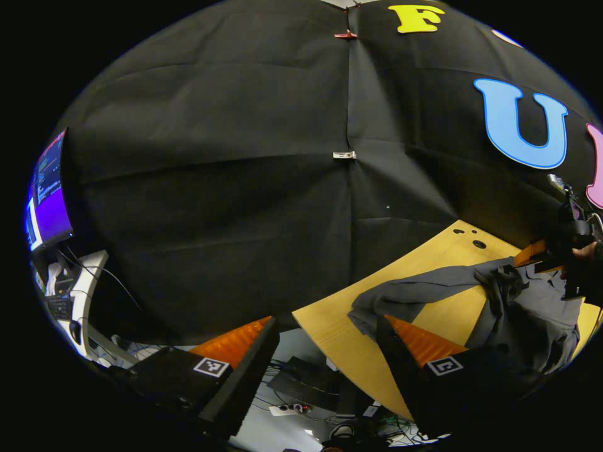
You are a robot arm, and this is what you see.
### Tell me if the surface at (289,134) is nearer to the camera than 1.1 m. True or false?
true

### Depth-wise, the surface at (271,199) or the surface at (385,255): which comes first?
the surface at (271,199)

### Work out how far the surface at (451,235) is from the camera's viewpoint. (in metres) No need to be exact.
0.56 m

